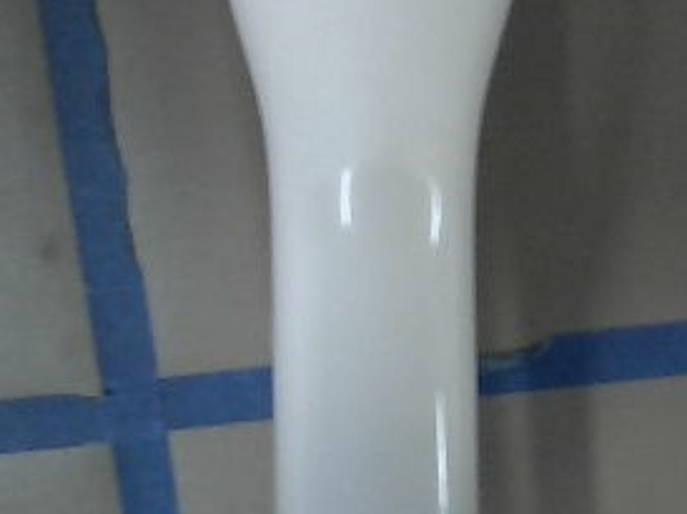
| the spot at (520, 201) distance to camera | 190 mm. |
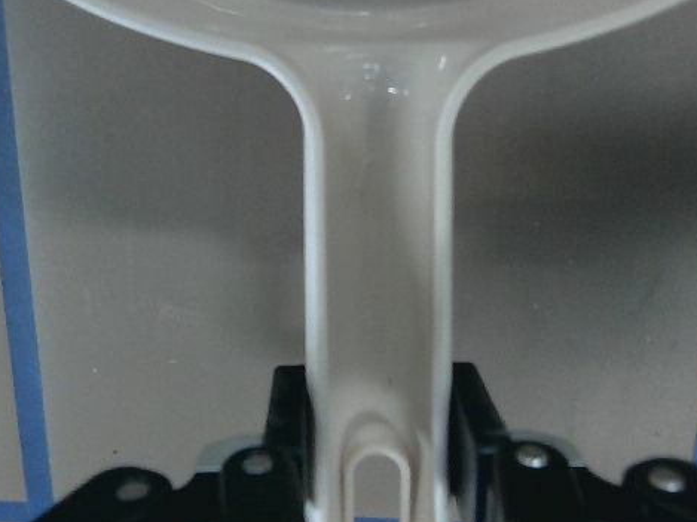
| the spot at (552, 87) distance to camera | 208 mm. |
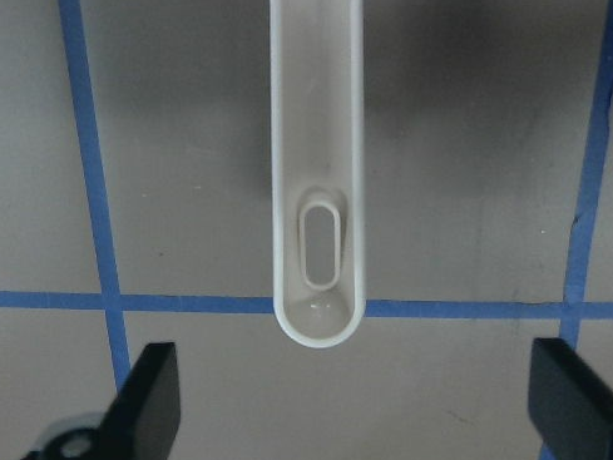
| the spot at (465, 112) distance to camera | 265 mm. |
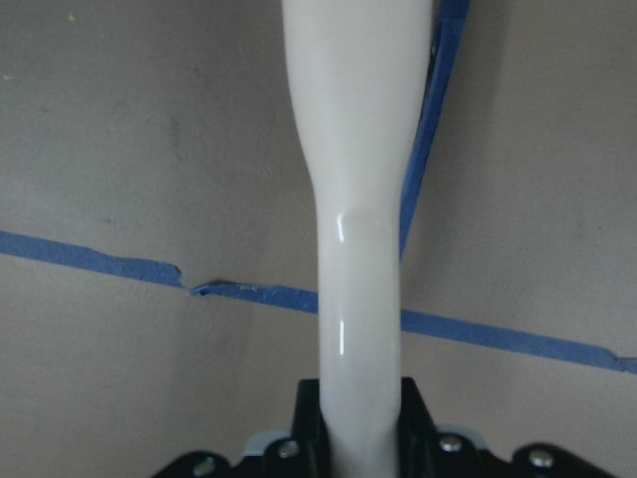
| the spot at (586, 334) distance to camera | 200 mm. |
